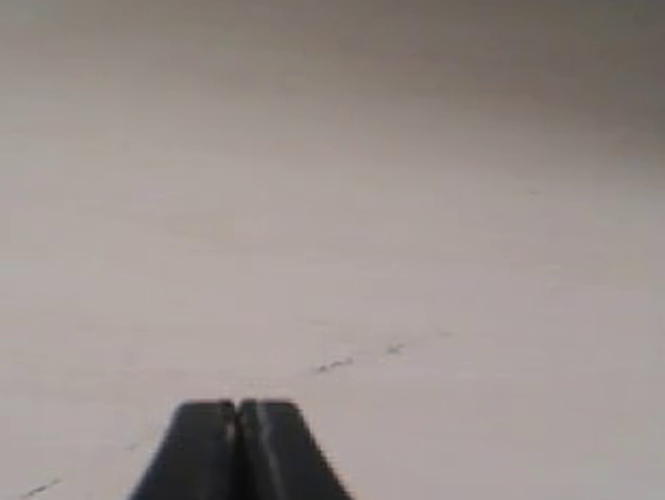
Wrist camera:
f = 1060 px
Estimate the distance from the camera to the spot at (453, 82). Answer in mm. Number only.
566
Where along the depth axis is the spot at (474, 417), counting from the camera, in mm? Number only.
370
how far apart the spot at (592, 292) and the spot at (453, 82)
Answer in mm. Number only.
176
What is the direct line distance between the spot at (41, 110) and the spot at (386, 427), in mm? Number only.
259
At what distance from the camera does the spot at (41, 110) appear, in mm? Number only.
518
